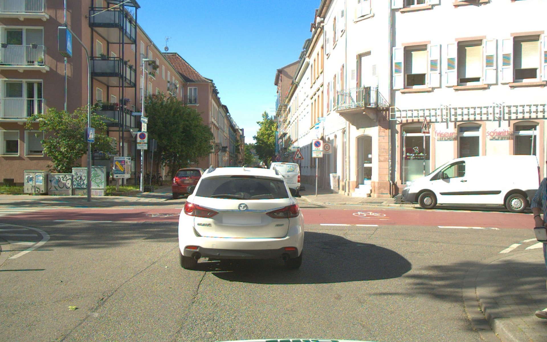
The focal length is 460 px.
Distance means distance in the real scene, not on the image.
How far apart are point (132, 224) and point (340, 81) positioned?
18.1 m

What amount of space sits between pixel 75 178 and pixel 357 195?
14107 millimetres

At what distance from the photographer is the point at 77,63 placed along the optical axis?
26087mm

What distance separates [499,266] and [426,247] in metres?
1.81

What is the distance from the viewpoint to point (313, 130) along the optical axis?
40.7m

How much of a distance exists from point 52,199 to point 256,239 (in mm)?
17869

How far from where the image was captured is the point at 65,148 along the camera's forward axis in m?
22.0

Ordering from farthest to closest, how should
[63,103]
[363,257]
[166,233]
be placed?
[63,103] > [166,233] > [363,257]

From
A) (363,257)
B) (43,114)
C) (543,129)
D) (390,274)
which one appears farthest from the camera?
(43,114)

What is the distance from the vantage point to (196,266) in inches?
247

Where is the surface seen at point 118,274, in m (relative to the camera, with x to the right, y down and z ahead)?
(-2.20, 1.40, 6.38)

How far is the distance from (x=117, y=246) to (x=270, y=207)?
3.86 metres

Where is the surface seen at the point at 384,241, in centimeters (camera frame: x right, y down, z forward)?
(218, 143, 942)

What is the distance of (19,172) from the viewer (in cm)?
2597

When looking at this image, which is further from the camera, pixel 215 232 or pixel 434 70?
pixel 434 70

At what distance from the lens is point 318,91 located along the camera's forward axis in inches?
1463

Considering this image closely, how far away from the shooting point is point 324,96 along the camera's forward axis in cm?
3319

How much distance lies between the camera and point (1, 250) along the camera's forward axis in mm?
7833

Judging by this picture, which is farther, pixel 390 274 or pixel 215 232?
pixel 390 274

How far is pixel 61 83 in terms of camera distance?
26052 mm

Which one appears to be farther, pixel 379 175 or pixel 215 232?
pixel 379 175

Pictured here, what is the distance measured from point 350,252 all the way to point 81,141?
18216 millimetres

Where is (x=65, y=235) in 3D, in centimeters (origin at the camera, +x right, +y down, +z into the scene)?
(-441, 134, 953)
